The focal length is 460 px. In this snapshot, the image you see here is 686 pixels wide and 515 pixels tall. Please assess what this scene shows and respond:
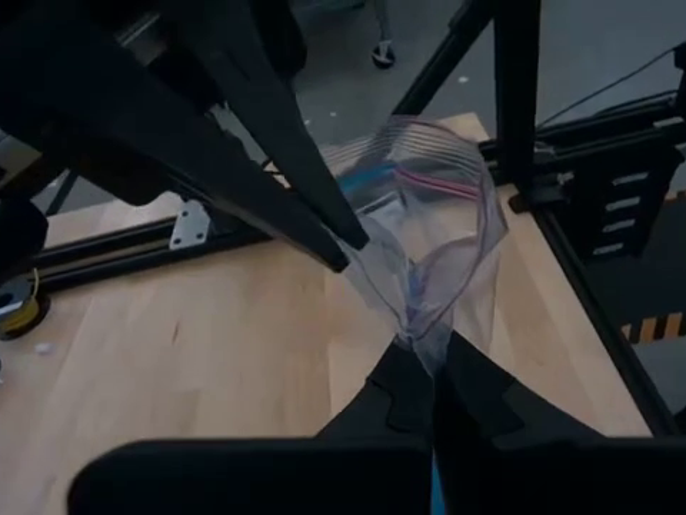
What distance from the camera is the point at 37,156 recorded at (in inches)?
5.02

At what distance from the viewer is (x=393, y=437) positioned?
5.7 centimetres

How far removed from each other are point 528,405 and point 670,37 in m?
2.887

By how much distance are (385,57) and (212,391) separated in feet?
7.646

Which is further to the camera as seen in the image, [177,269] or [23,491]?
[177,269]

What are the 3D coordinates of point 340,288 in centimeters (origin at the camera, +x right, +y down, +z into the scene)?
(-0.1, 3.4, 51.9)

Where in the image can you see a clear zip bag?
[429,200]

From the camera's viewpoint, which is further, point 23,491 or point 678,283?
point 678,283

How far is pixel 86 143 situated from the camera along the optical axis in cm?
11.6

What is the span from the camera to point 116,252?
0.655 m

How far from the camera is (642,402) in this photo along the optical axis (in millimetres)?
345

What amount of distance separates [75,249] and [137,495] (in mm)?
721

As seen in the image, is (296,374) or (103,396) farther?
(103,396)

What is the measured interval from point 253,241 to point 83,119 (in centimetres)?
51.0

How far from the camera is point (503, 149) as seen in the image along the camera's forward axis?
1.750 feet

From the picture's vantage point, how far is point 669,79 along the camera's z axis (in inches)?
76.71

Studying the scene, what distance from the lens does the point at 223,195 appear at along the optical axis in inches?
4.10

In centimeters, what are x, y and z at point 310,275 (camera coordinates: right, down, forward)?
(-3.6, 2.1, 54.4)
